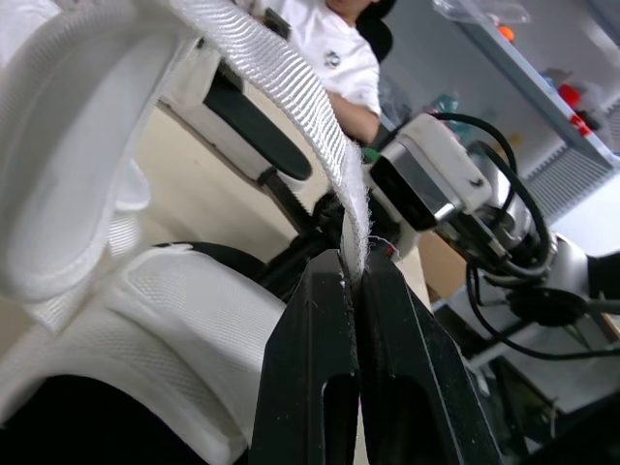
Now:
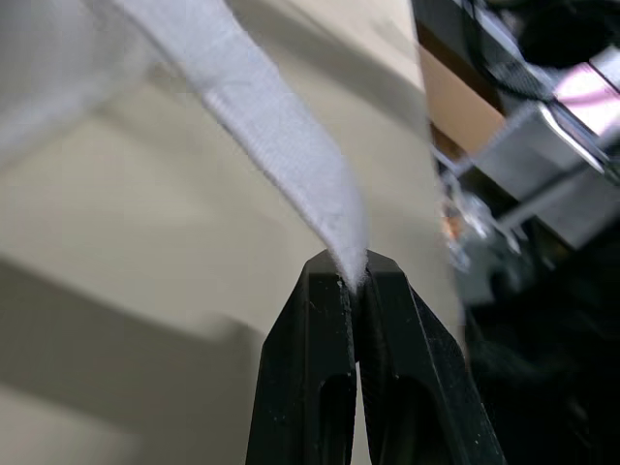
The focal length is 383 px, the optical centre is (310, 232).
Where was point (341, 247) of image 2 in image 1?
moved
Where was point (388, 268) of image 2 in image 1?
on the gripper
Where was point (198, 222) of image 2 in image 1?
out of view
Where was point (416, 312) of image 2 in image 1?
on the gripper
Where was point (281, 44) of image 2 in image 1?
hidden
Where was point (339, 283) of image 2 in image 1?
on the gripper
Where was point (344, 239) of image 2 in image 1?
moved
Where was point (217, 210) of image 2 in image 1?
out of view
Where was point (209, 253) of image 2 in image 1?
out of view
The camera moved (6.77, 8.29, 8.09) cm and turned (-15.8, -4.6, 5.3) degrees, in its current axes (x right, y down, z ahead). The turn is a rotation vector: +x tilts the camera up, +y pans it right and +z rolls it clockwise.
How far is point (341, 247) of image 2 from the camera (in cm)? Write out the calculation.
Same point in image 1: it moved, so can't triangulate
Estimated depth: about 7.5 cm
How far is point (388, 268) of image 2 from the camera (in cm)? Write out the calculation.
Same point in image 1: it moves with the camera, so can't triangulate
Estimated depth: about 7.7 cm
